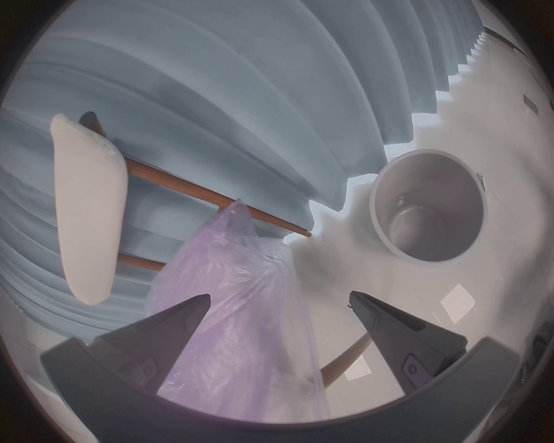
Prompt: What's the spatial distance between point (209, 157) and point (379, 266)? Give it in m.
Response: 0.539 m

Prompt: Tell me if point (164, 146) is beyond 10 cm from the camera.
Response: Yes

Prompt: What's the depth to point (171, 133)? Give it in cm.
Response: 21.9 cm

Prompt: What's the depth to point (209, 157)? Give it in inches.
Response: 10.7 in

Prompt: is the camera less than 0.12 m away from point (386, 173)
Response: No

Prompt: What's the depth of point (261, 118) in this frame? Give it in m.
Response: 0.227 m

